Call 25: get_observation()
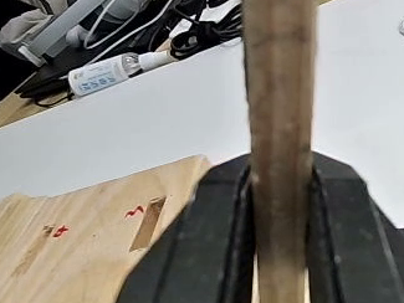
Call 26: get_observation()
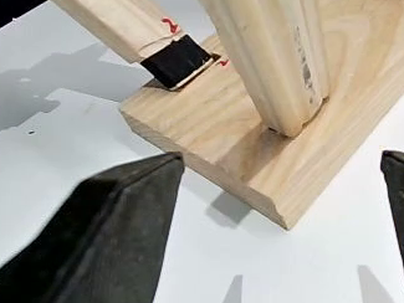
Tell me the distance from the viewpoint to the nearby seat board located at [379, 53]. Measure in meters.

0.190 m

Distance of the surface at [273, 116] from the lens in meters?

0.167 m

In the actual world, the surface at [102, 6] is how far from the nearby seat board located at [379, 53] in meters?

0.157 m

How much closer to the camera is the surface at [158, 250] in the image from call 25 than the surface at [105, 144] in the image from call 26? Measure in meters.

0.208 m

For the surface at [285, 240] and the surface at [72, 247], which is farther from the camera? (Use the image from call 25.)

The surface at [72, 247]

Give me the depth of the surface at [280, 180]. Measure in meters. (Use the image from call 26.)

0.161 m

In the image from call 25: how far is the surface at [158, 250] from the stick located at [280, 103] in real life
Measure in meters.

0.034 m

